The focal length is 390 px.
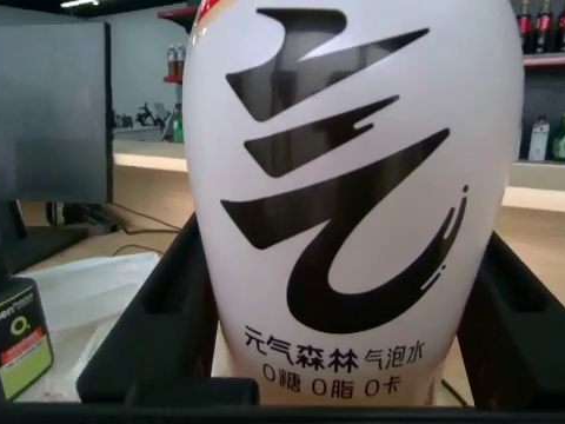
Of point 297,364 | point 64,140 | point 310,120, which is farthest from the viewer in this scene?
point 64,140

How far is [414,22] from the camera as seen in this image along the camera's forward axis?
0.183ft

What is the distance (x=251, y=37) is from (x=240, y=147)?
0.057 ft

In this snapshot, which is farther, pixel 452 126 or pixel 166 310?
pixel 166 310

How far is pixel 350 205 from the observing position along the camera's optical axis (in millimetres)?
65

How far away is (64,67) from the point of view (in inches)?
20.74

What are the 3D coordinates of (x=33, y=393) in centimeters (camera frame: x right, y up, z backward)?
(-21.1, -15.5, -33.8)

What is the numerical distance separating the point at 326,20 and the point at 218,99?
2.2 centimetres

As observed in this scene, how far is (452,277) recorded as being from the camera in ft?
0.25

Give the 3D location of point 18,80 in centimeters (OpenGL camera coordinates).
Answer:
(-36.2, 18.1, -54.9)

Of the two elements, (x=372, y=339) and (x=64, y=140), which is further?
(x=64, y=140)

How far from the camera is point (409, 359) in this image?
0.268 ft

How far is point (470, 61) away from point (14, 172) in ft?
2.19

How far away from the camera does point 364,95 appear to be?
58 millimetres

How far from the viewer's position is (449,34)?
0.186ft

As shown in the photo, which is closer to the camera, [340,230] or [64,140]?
[340,230]

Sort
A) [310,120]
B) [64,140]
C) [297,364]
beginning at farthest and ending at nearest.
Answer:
[64,140]
[297,364]
[310,120]

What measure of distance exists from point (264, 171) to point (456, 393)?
1.090 feet

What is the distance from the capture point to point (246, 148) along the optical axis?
0.216 feet

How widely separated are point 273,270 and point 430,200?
31 millimetres

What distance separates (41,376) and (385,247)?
399mm

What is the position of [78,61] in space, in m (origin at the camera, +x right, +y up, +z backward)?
(-0.267, 0.197, -0.521)

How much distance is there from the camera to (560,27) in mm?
1340
